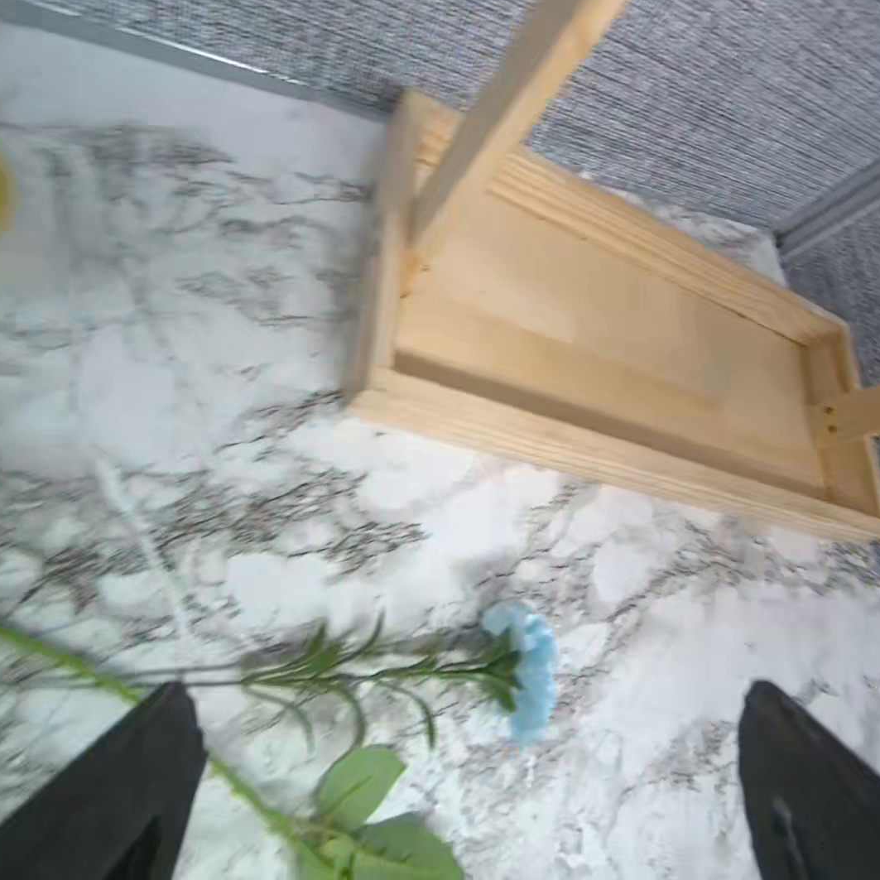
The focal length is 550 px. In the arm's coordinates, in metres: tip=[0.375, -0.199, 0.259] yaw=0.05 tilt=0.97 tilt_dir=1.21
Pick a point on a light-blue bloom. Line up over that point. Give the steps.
Light-blue bloom: at (514, 619)
Going straight down, the gripper lands at: (224, 662)
Offset right in the image ≈ 0.154 m
Offset up in the image ≈ 0.020 m
Image right, in the arm's axes = (cos(yaw), sin(yaw)) = (cos(0.05), sin(0.05)) = (0.999, 0.050)
Image up, in the arm's axes = (-sin(yaw), cos(yaw)) = (-0.050, 0.999)
Move = offset right · image right + offset up · image up = 0.154 · (0.999, 0.050) + 0.020 · (-0.050, 0.999) = (0.153, 0.028) m
Goal = tip + move = (0.375, -0.199) + (0.153, 0.028) = (0.528, -0.171) m
Length of the move = √(0.153² + 0.028²) = 0.156 m
Lined up to begin with (within 0.02 m)? 0.156 ≥ 0.02, so no
